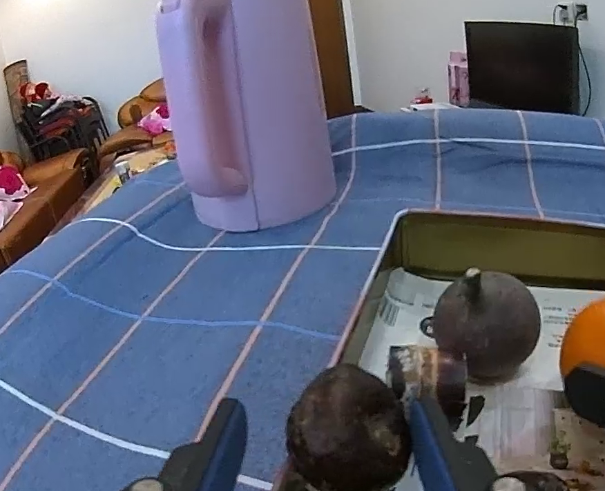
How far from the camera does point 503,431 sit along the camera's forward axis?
0.14 m

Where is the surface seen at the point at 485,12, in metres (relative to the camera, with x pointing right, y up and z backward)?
(0.935, 1.281, -1.849)

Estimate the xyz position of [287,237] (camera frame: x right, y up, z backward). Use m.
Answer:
(-0.012, 0.006, -0.329)

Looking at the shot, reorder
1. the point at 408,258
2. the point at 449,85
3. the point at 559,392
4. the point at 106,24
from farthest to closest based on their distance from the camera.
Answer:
the point at 106,24 > the point at 449,85 > the point at 408,258 > the point at 559,392

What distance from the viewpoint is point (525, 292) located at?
0.535 feet

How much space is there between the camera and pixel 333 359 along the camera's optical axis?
0.451 ft

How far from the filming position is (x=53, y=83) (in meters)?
3.47

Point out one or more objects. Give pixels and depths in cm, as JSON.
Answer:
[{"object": "dark fruit", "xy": [349, 441], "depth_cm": 9.4}]

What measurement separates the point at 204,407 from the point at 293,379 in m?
0.04

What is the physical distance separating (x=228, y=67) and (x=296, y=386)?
0.749 ft

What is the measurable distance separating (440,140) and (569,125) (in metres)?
0.14

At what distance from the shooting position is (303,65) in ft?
1.07

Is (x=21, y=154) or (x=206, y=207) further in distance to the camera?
(x=21, y=154)

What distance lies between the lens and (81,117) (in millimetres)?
3331

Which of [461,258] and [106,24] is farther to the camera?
[106,24]

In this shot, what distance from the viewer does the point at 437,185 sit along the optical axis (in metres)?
0.37

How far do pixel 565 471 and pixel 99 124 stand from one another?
4.22 m

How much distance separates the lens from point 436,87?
2613 millimetres
